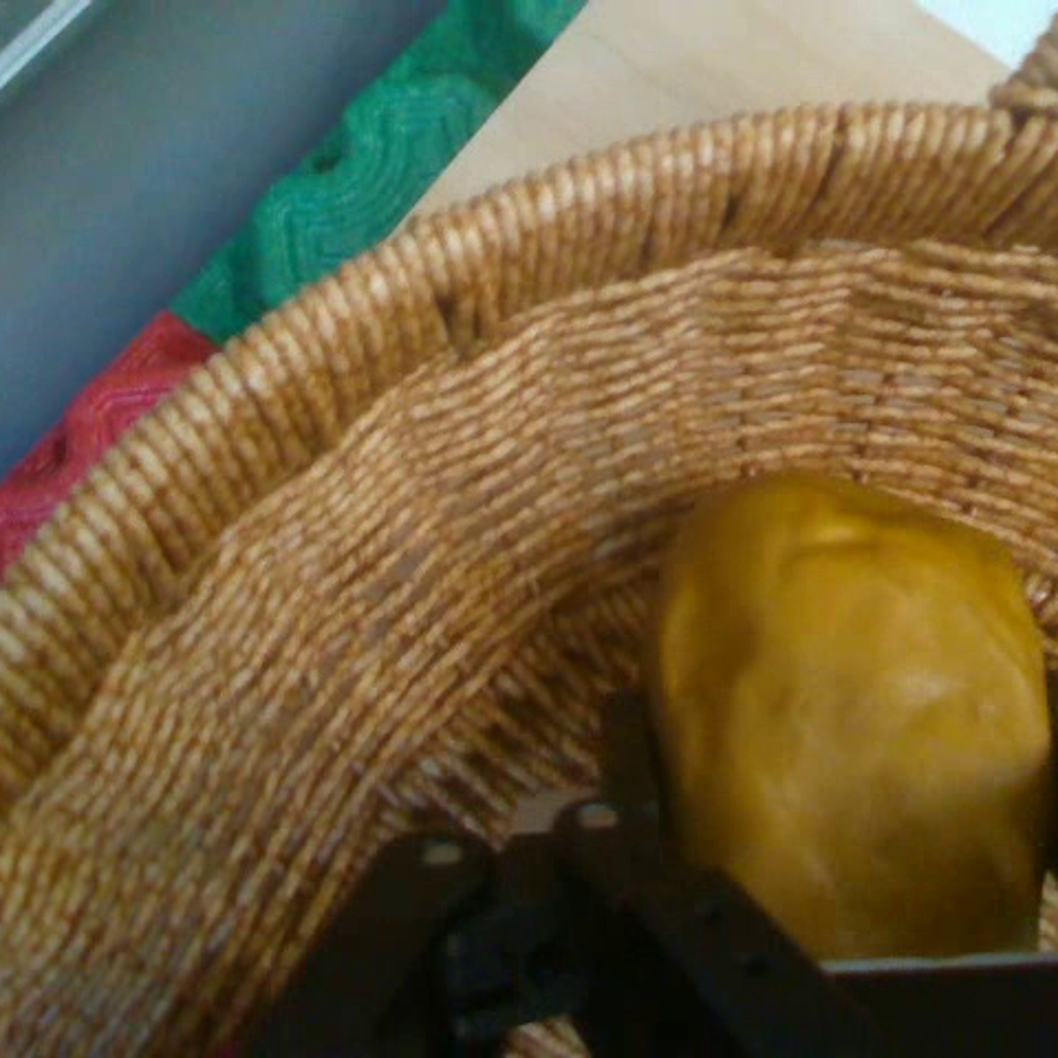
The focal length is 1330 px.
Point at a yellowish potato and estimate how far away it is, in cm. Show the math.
Location: (851, 704)
Edges: (653, 715), (1048, 715)
Size in the image = 1048 - 653 = 395 px
Physical size ≈ 4.7 cm
Distance = focal length · physical size / size in the image = 1330 · 4.7 / 395 = 15.8 cm
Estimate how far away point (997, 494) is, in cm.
23.2
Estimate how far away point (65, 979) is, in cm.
18.2
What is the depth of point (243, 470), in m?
0.175
